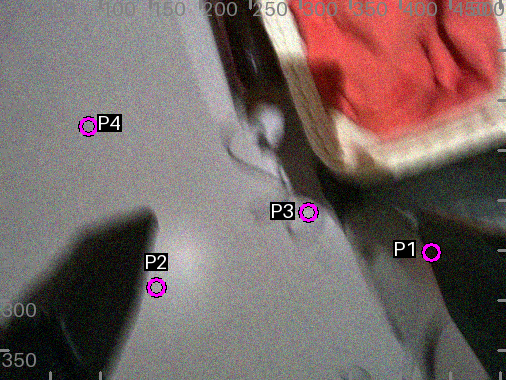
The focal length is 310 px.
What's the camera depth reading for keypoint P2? 0.657 m
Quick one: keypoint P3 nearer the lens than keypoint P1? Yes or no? no
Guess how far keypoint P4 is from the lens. 0.618 m
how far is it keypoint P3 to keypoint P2 0.359 m
